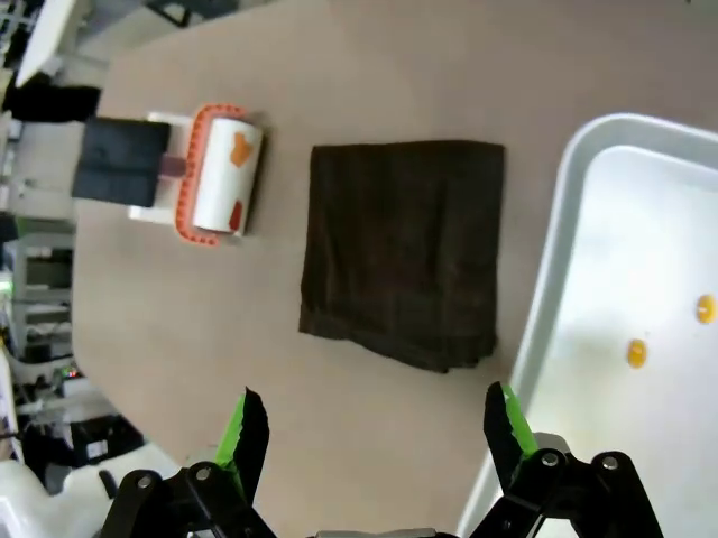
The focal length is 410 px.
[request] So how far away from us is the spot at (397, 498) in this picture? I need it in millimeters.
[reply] 319 mm
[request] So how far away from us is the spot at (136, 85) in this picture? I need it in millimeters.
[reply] 538 mm
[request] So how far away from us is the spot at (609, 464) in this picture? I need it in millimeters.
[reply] 77 mm
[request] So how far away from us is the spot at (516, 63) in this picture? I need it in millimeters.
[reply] 269 mm
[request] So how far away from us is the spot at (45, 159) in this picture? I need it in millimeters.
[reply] 2757 mm
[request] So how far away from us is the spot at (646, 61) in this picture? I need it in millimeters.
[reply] 217 mm
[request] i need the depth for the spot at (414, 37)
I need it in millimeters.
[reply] 310 mm
